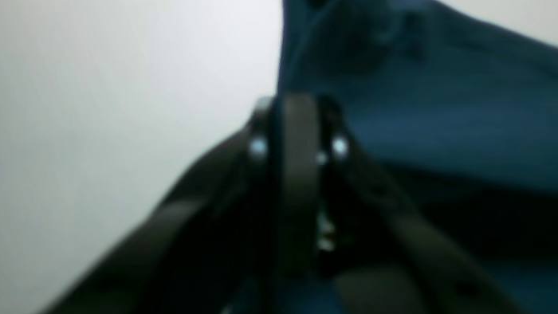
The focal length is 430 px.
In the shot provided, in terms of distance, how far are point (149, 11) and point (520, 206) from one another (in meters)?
0.182

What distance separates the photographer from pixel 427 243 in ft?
0.238

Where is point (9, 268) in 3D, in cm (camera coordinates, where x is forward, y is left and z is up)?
(18.2, 11.2, -4.6)

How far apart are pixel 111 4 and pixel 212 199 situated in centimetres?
14.9

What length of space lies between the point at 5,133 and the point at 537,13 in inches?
9.85

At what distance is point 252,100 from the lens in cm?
19.4

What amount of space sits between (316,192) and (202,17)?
12.8 cm

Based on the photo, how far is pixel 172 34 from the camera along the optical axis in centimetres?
19.6

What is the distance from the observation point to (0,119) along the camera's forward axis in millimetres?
188

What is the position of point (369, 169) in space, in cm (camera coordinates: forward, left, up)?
(9.6, -2.0, -0.3)

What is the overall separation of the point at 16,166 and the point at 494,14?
0.227 m

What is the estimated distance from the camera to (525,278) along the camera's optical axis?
17.9 centimetres

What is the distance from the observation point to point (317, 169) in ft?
0.334

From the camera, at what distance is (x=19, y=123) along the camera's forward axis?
18.8 centimetres

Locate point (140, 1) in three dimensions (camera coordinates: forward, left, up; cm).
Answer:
(19.7, 6.3, 7.1)

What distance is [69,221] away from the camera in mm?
185

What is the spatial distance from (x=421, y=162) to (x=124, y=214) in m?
0.125

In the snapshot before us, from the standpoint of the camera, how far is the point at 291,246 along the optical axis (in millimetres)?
104
